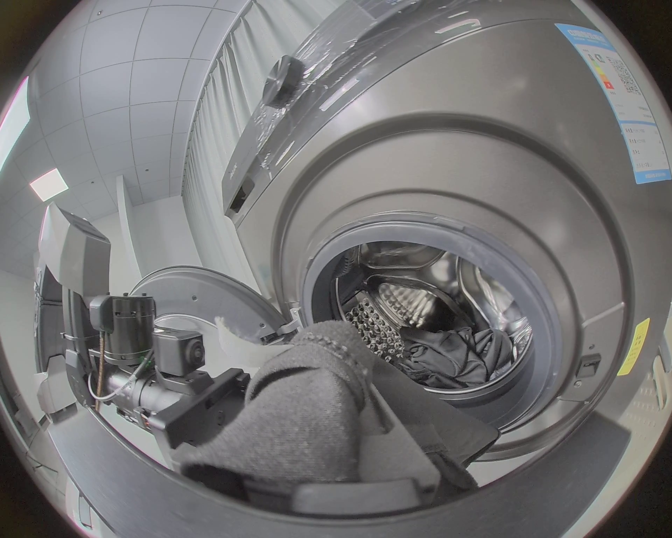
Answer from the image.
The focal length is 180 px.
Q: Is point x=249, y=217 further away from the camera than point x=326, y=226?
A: Yes
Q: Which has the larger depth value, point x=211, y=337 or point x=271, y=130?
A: Point x=211, y=337
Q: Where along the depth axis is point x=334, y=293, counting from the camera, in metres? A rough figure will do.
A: ~0.32 m
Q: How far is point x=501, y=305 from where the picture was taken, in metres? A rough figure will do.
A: ~0.32 m
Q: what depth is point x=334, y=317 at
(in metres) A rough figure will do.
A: ~0.32 m
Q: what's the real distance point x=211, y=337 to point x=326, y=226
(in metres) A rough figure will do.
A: ~0.29 m
